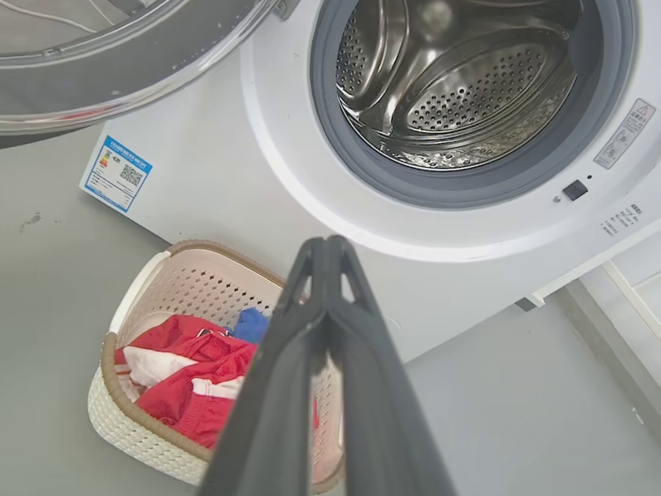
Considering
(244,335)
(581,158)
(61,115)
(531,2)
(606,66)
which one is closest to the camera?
(61,115)

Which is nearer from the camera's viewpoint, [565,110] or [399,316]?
[565,110]

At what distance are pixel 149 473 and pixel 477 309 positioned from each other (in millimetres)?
490

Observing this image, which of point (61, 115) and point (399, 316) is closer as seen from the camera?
point (61, 115)

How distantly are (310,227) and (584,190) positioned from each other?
14.18 inches

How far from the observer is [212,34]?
0.878 ft

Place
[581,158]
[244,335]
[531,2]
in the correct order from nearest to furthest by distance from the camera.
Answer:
1. [581,158]
2. [244,335]
3. [531,2]

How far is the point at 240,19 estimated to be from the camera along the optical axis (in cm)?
25.8

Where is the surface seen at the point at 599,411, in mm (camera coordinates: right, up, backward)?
(874, -534, -1305)

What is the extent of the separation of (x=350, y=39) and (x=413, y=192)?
41.1 centimetres

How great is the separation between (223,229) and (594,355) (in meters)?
1.558

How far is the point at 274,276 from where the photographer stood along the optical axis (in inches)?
22.38

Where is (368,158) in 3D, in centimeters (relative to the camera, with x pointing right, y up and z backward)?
(4.8, 11.6, -52.0)

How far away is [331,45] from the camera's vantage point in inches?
17.14

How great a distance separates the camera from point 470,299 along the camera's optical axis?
2.042 ft

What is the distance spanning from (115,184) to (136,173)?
4.5cm

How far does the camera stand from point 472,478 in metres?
0.799

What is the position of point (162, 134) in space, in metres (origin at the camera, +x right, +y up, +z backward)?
(-0.217, 0.146, -0.521)

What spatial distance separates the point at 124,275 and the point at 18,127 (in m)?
0.399

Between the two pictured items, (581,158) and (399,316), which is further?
(399,316)

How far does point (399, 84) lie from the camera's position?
0.817 meters

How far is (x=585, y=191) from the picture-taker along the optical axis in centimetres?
49.7

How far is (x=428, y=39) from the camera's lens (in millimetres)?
754
